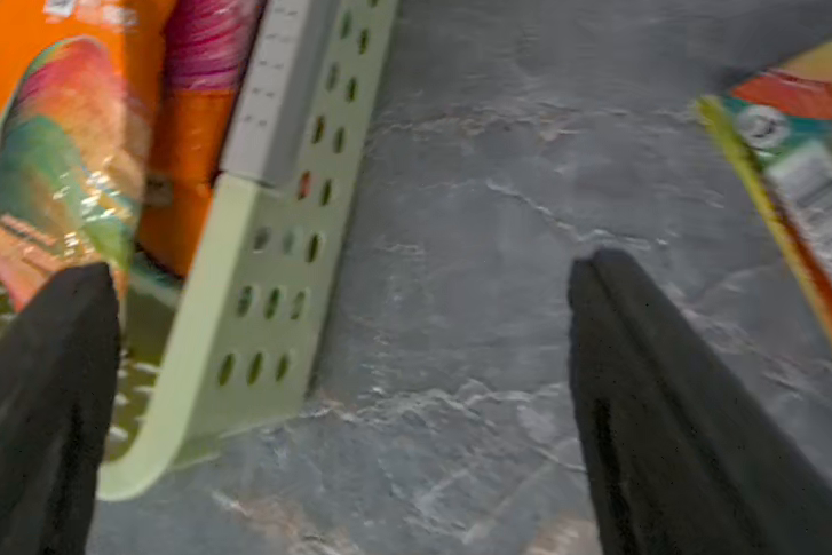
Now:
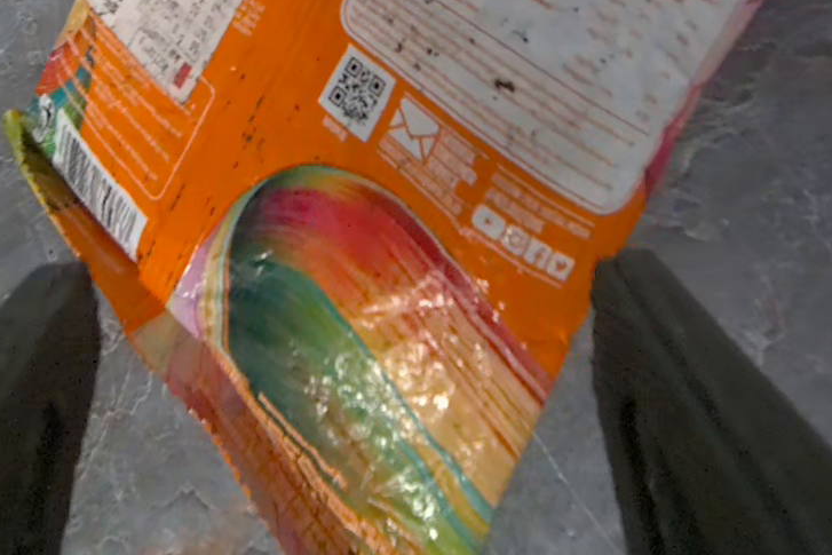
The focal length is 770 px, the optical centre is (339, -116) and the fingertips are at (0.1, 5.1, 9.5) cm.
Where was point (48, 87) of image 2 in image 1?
[776, 103]
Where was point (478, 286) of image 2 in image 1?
out of view
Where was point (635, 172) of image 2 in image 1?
out of view
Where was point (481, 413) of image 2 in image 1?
out of view
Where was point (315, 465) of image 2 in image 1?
out of view
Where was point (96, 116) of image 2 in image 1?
out of view
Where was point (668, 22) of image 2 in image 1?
out of view
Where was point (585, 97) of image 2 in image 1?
out of view
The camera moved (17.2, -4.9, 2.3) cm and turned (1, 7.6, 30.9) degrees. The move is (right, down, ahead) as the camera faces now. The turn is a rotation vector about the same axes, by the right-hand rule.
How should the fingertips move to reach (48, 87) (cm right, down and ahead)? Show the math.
In image 1: (776, 103)
Lens distortion: small
Corrected for the turn = (776, 103) rotated by (-1, -7.6, -30.9) degrees = (704, -112)
Disparity in x = 704 - 48 = 656 px
Pixels from centre = 704 - 339 = 365 px
Depth = (focal length * move right - pixels from centre * move ahead) / disparity = (770 * 17.2 - 365 * 2.3) / 656 = (13244 - 839.5) / 656 = 12404.5 / 656 = 18.9 cm
Right of the camera ≈ -7.2 cm
Down from the camera ≈ 4.7 cm
From the fingertips = (right, down, depth) - fingertips = (-7.2, 4.7, 18.9) - (0.1, 5.1, 9.5) = (-7.3, -0.4, 9.4) cm
If I closed now, would that point be between the fingertips? no
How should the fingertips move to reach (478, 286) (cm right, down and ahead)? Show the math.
In image 1: out of view, so can't triangulate
Depth by eye ≈ 12.4 cm
Right of the camera ≈ 2.2 cm
Down from the camera ≈ 6.1 cm
From the fingertips = (right, down, depth) - fingertips = (2.2, 6.1, 12.4) - (0.1, 5.1, 9.5) = (2.1, 1.0, 2.9) cm
If I closed now, would that point be between the fingertips? no
